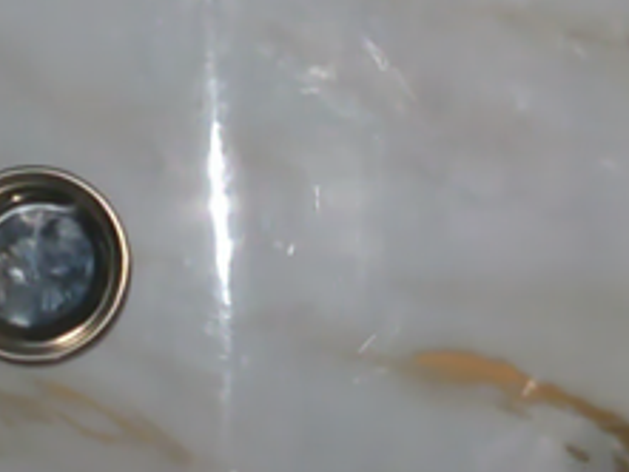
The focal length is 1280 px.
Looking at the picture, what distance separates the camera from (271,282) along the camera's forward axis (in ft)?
1.34

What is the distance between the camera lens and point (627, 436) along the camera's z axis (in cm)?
41.1

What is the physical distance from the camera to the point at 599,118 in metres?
0.42

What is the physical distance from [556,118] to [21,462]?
20.2 centimetres

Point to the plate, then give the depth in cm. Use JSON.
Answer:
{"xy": [29, 263], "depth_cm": 40.4}

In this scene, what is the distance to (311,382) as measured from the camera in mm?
407

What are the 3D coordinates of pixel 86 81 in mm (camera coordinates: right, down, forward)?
(-73, -50, 412)

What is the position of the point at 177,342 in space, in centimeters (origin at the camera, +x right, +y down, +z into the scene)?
(-4.3, 3.4, 40.6)

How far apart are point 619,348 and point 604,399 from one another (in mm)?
17

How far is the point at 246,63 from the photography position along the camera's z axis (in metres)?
0.42

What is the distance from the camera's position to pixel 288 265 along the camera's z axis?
0.41 m

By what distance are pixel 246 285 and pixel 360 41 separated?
0.283ft

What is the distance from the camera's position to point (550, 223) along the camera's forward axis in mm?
417

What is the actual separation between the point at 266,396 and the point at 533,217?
0.334 feet

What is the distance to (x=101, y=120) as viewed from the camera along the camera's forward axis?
16.20 inches
